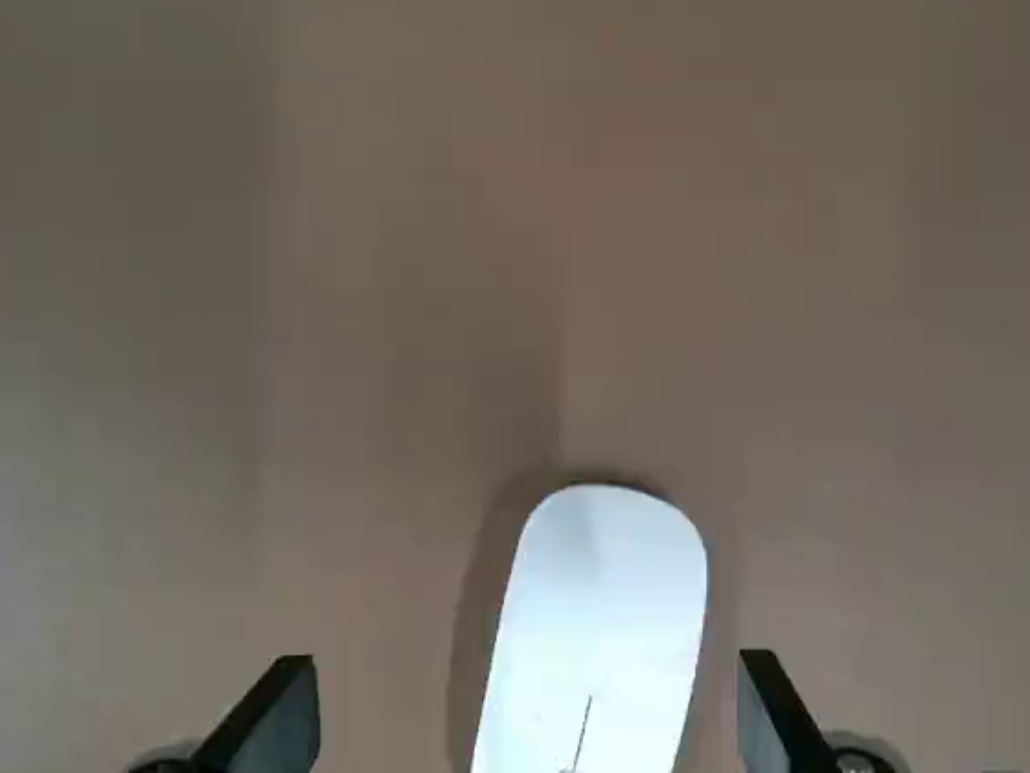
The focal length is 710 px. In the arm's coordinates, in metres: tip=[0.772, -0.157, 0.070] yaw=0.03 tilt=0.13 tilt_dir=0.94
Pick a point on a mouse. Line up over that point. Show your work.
Mouse: pixel (596, 648)
Where the gripper would land: (531, 607)
Error right in the picture ≈ 0.018 m
Error up in the picture ≈ -0.013 m
Picture right, in the arm's axes = (cos(yaw), sin(yaw)) = (cos(0.03), sin(0.03)) = (1.000, 0.030)
Picture up, in the arm's axes = (-sin(yaw), cos(yaw)) = (-0.030, 1.000)
Move = error right × picture right + error up × picture up = 0.018 × (1.000, 0.030) + (-0.013) × (-0.030, 1.000) = (0.018, -0.012) m
Goal = tip + move = (0.772, -0.157) + (0.018, -0.012) = (0.790, -0.169) m
Distance to move = √(0.018² + (-0.012)²) = 0.022 m
Lined up before the move (within 0.02 m)? 0.022 ≥ 0.02, so no
